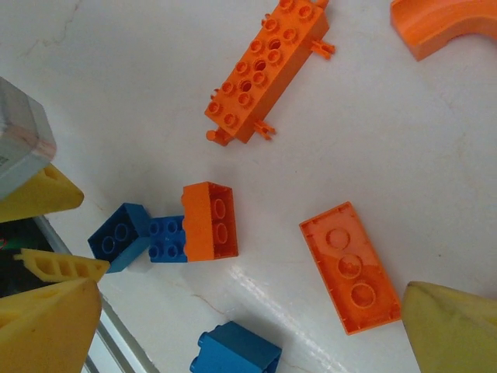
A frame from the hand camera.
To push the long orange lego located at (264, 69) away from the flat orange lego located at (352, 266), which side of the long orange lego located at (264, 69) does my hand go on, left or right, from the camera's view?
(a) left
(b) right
(b)
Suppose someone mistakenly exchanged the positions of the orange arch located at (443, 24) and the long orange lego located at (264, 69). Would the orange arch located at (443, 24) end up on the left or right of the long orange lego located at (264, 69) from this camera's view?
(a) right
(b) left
(b)
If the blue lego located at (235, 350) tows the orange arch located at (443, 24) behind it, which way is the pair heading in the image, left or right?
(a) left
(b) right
(a)
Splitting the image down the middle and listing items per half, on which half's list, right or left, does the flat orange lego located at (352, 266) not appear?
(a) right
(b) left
(b)
